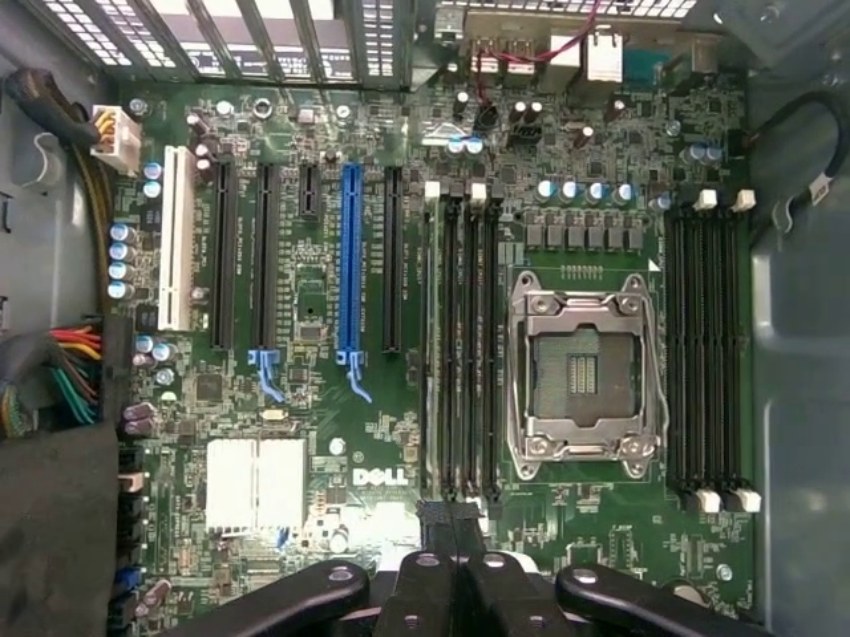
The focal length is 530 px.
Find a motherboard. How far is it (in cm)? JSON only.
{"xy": [444, 292], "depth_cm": 26.0}
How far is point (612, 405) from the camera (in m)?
0.261
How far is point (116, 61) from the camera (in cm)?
24.0
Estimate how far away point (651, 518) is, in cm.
26.2
